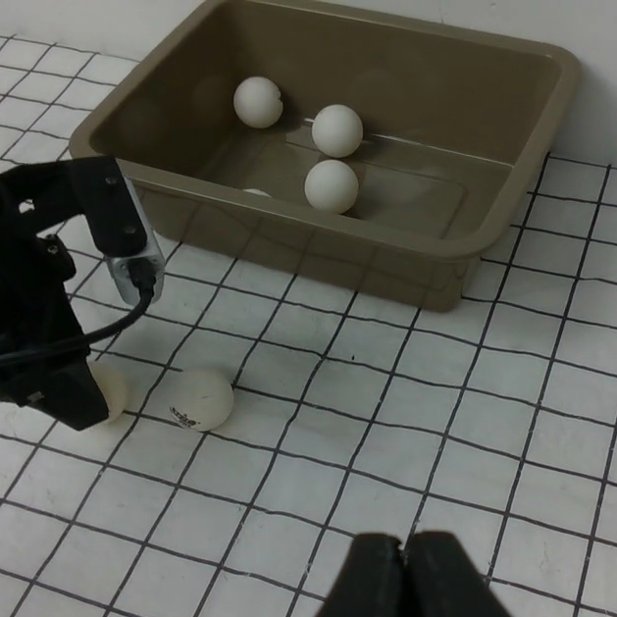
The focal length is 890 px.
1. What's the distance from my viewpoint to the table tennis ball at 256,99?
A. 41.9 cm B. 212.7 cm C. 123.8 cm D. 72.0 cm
D
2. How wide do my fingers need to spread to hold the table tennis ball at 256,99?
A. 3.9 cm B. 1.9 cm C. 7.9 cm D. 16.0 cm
A
